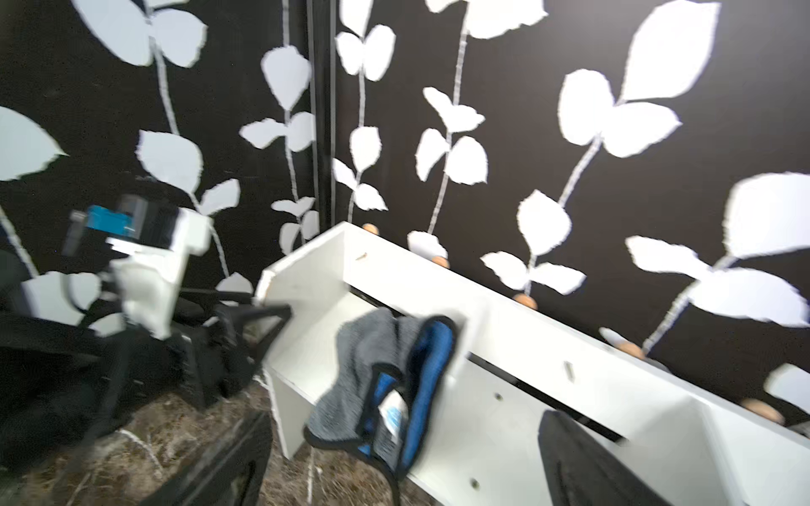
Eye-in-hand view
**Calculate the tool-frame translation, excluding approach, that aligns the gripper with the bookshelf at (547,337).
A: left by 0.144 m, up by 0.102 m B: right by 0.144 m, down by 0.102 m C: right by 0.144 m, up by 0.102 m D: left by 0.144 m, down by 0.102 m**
B: right by 0.144 m, down by 0.102 m

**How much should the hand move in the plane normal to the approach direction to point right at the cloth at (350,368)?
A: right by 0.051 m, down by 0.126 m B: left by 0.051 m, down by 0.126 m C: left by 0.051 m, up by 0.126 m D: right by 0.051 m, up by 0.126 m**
B: left by 0.051 m, down by 0.126 m

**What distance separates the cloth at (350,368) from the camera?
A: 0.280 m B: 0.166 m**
A: 0.280 m

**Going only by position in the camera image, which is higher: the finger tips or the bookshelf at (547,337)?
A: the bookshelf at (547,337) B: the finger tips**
A: the bookshelf at (547,337)

